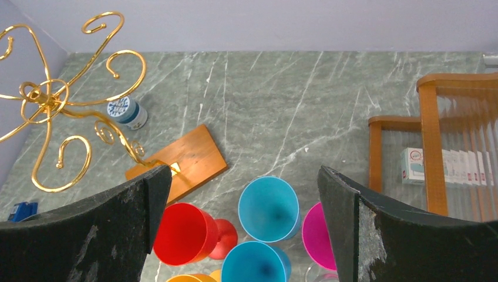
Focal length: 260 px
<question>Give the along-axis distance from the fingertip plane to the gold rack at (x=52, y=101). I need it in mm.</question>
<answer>124 mm</answer>
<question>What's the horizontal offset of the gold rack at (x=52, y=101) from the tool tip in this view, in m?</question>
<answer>0.212 m to the left</answer>
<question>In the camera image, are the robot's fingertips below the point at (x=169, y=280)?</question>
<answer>no</answer>
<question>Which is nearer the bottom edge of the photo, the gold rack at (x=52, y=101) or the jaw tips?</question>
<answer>the jaw tips</answer>
